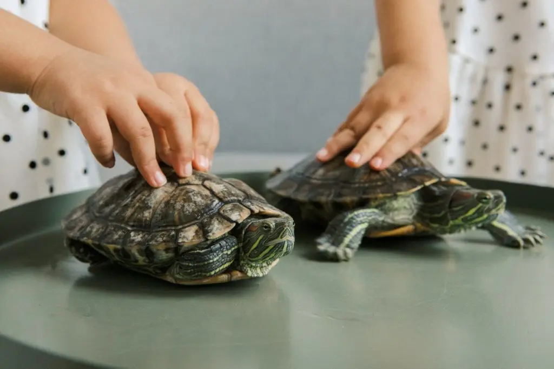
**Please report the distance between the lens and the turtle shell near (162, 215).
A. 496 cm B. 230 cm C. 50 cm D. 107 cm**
C

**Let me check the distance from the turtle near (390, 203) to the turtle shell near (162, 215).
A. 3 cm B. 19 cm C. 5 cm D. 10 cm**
B

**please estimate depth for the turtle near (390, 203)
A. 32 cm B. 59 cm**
B

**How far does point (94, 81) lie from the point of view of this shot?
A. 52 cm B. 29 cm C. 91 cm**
A

